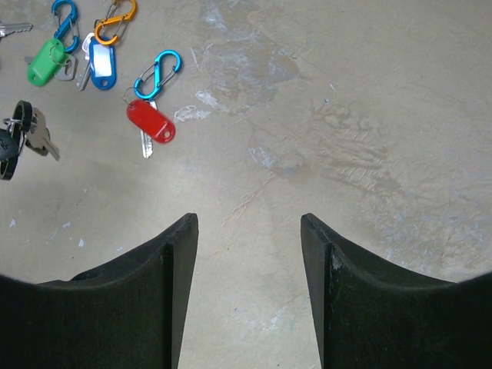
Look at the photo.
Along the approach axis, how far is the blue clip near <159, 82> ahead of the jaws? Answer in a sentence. The fingertips would draw even with the blue clip near <159, 82> after a forward move of 15.7 centimetres.
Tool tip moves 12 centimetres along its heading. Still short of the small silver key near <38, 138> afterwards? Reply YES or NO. NO
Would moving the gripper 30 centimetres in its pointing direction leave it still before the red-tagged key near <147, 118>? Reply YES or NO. NO
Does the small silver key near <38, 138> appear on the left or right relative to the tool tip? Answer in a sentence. Relative to my fingers, the small silver key near <38, 138> is on my left.
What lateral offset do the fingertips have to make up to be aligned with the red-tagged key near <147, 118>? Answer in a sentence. The lateral shift required before the jaws line up with the red-tagged key near <147, 118> is 9.0 centimetres to the left.
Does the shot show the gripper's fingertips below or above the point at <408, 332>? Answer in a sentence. The gripper's fingertips appear above the point at <408, 332> in the shot.
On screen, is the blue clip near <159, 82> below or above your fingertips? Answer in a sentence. The blue clip near <159, 82> appears above the fingertips in the shot.
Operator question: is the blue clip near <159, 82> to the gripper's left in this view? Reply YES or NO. YES
